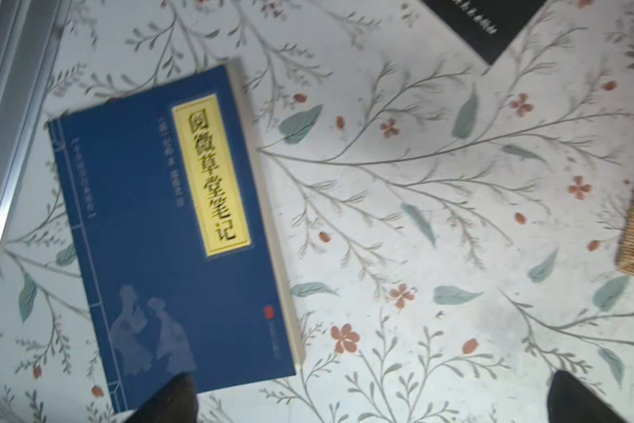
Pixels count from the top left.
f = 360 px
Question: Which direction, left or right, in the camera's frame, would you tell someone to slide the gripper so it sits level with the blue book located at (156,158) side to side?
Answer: left

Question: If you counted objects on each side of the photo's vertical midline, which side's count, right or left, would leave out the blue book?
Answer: right

